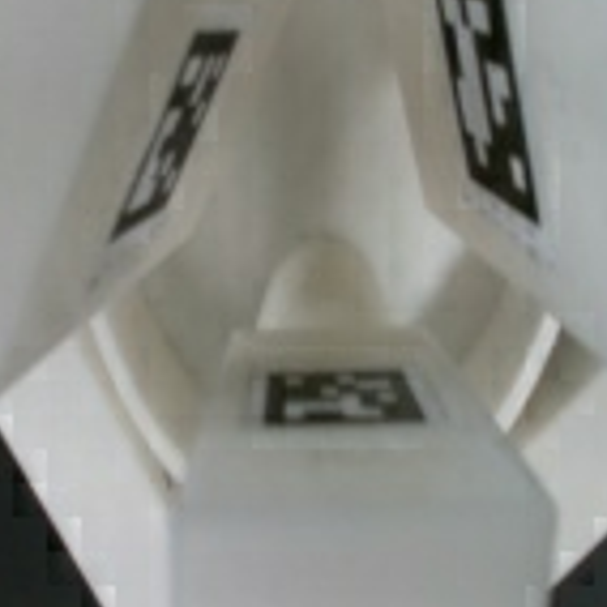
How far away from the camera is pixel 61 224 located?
69 millimetres

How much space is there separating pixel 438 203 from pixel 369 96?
0.02 m

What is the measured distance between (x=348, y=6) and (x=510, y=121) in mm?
59

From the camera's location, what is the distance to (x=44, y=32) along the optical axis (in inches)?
2.43

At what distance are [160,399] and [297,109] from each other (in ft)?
0.15

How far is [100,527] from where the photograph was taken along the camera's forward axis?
143 mm

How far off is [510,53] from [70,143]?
0.05 meters

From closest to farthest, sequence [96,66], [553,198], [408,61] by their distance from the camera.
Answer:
[96,66] < [553,198] < [408,61]

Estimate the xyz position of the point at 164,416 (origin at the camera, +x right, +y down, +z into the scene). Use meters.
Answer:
(-0.029, 0.014, 0.142)

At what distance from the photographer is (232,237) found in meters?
0.15

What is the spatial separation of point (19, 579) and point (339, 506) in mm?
140

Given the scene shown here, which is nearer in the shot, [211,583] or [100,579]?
[211,583]

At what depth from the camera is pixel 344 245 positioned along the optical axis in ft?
0.50

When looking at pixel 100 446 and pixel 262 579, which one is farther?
pixel 100 446

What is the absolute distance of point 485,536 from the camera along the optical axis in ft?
0.22

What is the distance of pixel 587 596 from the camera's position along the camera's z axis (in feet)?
0.59

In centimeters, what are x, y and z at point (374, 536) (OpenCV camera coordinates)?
(0.7, 1.3, 6.7)

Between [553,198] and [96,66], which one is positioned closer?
[96,66]

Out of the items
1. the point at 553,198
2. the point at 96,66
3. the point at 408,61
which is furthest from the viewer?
the point at 408,61

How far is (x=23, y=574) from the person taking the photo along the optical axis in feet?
0.58

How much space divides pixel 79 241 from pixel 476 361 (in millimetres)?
97

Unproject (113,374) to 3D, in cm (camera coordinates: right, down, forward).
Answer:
(-3.8, 0.8, 13.6)

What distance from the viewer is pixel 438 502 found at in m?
0.07
